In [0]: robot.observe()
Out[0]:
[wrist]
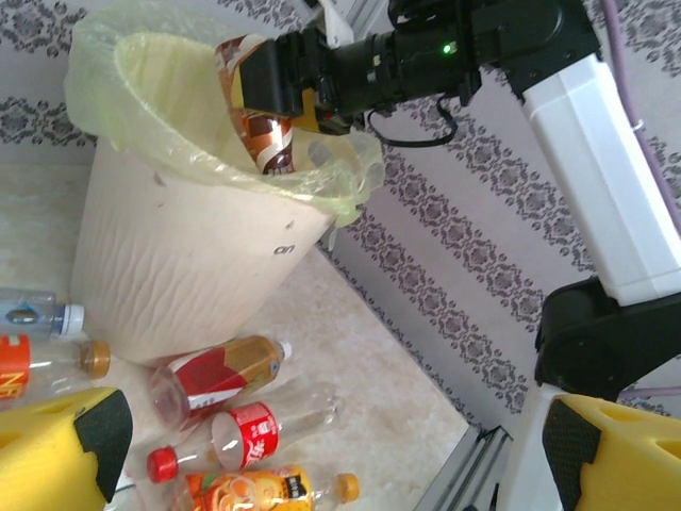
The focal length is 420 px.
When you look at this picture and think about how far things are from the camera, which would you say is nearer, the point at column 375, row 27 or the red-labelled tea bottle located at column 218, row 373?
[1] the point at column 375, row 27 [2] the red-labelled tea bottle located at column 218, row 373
2

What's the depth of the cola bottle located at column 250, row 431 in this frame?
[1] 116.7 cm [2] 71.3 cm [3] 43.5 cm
3

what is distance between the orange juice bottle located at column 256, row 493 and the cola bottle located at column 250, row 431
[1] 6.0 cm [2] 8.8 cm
1

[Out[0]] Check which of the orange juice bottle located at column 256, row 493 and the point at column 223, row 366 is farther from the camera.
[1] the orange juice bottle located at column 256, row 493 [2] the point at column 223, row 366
2

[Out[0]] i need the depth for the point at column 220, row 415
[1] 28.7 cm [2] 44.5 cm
2

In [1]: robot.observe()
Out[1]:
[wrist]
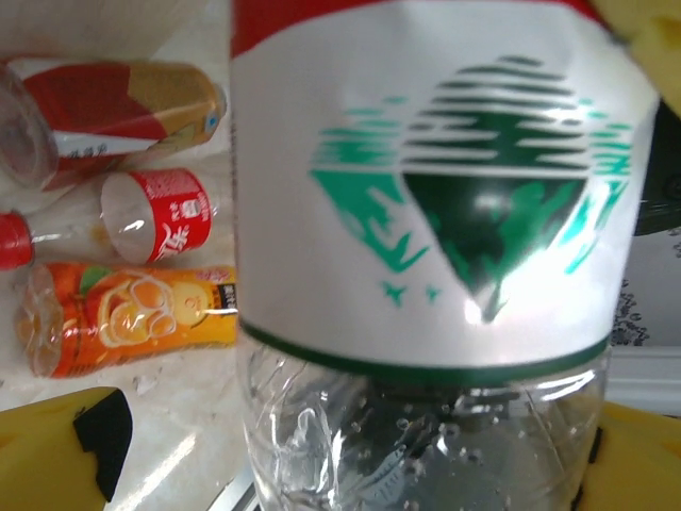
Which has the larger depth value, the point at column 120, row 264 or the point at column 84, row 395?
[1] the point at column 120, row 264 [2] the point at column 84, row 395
1

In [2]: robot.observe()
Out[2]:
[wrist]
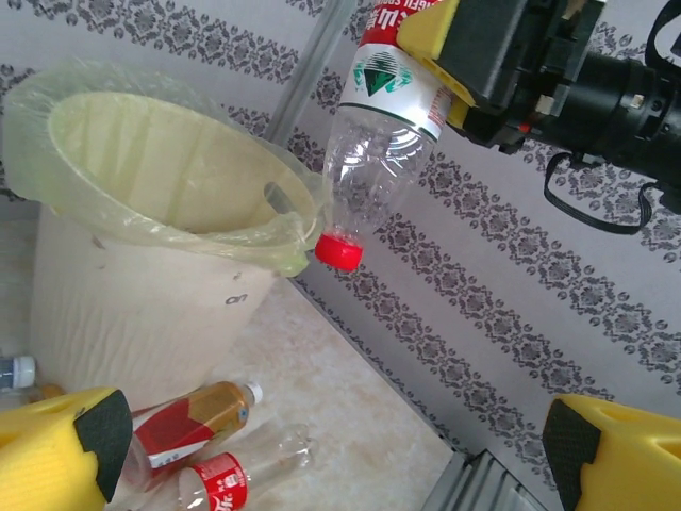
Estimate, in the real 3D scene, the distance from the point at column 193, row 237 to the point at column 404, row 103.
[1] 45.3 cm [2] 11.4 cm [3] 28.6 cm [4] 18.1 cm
4

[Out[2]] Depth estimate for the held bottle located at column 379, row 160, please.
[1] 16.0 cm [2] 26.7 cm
2

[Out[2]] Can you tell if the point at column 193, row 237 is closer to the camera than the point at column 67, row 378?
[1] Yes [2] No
1

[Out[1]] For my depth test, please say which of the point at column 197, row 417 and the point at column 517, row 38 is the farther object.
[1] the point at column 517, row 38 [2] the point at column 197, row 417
2

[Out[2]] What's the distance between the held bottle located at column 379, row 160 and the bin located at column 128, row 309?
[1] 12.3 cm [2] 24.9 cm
2

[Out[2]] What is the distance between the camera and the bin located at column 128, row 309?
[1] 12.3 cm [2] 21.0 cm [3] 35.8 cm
3

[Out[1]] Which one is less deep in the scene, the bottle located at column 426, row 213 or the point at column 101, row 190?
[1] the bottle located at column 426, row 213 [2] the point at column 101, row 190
1

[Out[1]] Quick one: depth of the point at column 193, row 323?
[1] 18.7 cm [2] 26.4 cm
2

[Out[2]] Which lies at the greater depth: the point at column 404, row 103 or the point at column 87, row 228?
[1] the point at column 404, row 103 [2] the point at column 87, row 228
2

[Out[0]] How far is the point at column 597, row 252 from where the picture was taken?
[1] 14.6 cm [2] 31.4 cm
2

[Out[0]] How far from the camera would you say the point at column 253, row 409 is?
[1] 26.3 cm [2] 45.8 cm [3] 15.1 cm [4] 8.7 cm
2

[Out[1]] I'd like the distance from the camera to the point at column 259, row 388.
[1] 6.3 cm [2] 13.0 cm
1

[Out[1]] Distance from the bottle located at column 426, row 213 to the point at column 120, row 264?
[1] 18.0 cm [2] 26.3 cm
2

